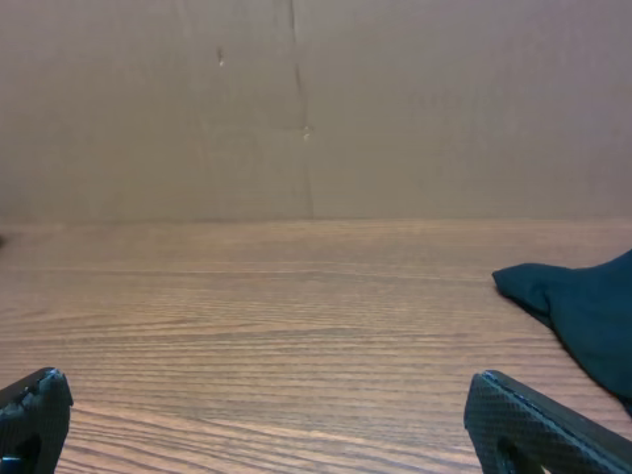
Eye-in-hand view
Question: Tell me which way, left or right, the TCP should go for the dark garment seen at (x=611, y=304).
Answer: right

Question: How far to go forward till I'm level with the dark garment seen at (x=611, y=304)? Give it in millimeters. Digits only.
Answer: 228

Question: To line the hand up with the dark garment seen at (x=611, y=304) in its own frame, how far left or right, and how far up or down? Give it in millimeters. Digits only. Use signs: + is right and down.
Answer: [286, 129]

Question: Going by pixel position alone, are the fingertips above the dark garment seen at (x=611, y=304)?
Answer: no

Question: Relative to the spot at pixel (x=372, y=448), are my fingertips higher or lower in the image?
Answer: higher

